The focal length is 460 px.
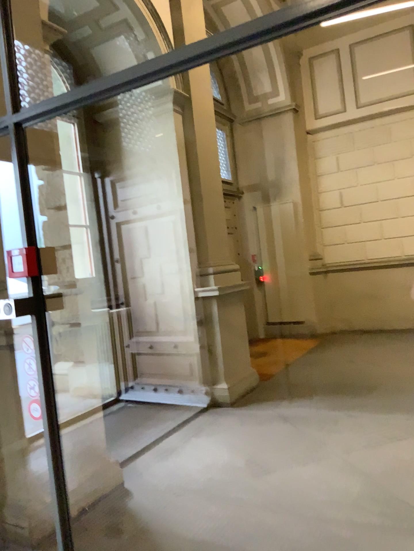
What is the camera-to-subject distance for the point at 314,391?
498 centimetres

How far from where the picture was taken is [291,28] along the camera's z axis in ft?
4.89

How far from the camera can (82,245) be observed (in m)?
3.46

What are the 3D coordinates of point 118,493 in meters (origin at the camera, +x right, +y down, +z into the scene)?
(-0.64, 1.58, 3.30)

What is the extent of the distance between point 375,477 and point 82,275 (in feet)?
8.17

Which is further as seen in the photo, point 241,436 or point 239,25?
point 241,436

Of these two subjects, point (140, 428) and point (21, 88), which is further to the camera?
point (140, 428)

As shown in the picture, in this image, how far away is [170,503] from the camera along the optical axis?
3.08 meters

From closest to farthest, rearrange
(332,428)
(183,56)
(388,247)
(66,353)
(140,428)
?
(388,247), (183,56), (66,353), (332,428), (140,428)

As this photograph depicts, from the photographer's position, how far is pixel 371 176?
146 centimetres

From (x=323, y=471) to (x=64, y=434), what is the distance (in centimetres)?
183

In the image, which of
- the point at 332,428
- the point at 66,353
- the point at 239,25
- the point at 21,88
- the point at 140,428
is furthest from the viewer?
the point at 140,428

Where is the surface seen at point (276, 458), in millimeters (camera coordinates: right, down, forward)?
(534, 1449, 3600)

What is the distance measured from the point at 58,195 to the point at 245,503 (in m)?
2.52

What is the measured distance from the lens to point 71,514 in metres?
2.97

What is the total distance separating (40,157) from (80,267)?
845 mm

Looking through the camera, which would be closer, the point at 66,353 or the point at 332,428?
the point at 66,353

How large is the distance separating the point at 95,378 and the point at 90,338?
1.03ft

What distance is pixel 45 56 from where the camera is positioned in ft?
11.3

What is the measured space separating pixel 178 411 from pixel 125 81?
3.79 m

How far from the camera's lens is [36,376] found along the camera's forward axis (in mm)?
2168

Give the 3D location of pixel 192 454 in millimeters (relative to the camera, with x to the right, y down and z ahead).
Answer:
(-133, 1512, 3846)

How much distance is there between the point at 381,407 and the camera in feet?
14.6
